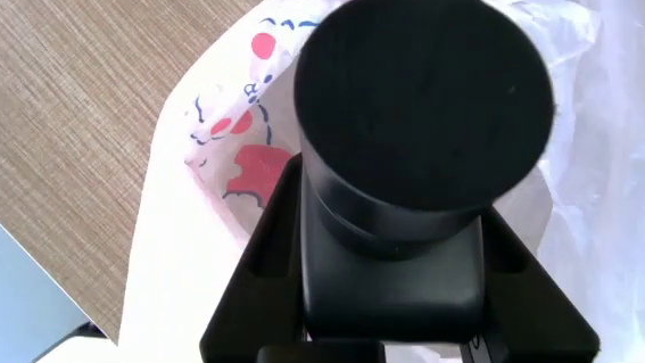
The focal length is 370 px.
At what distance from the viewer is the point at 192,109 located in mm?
169

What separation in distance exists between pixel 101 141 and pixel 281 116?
4.39 inches

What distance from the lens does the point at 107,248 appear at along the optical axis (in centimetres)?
23.0

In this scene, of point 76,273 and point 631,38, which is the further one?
point 76,273

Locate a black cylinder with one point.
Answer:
[422, 87]

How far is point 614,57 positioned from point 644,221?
8.1 cm

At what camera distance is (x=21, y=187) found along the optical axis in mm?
231

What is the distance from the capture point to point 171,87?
234 millimetres

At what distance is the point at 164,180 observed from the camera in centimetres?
16.1

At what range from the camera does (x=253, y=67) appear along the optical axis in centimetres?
16.6

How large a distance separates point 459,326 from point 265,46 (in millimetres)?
139

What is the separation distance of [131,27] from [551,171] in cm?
26.9

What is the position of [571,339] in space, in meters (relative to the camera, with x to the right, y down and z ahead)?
(0.046, 0.029, 0.066)

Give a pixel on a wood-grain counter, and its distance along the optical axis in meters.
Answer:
(77,104), 0.234 meters

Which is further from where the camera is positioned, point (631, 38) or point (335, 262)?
point (631, 38)

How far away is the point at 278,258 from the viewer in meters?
0.087

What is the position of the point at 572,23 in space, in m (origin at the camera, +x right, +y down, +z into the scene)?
(0.129, -0.082, 0.184)

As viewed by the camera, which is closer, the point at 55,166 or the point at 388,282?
the point at 388,282

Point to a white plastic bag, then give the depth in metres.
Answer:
(612, 207), 0.176 metres

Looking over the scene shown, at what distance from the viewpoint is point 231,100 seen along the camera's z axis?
16.7 centimetres
